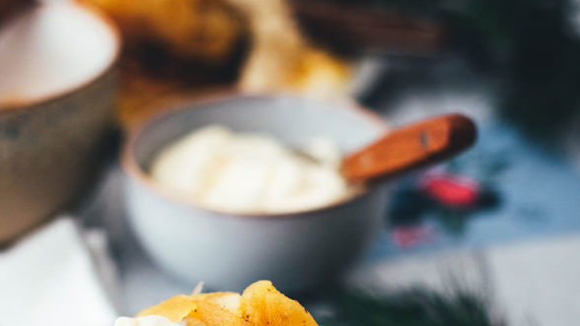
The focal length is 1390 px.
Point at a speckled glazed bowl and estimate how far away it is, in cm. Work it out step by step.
Position in the image: (254, 234)
Edge pixels: (129, 205), (386, 193)
Span in the image = √((386 - 129)² + (205 - 193)²) = 257 px
Actual span ≈ 11.9 cm
Distance = focal length · actual span / span in the image = 1390 · 11.9 / 257 = 64.4 cm
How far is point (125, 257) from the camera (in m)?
0.719
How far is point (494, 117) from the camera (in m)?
0.885
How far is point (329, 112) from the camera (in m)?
0.723
